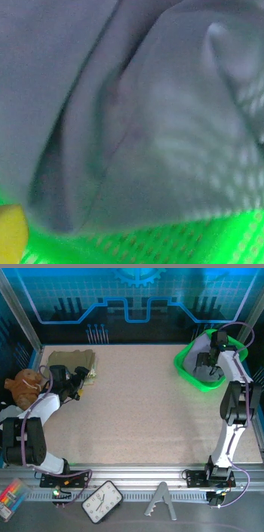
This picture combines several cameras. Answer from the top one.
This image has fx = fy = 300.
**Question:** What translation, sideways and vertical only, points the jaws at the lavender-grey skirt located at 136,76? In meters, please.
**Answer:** 0.018 metres left and 0.018 metres up in the tool frame.

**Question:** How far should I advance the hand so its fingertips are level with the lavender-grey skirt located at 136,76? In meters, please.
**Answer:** Looks like 0.080 metres.

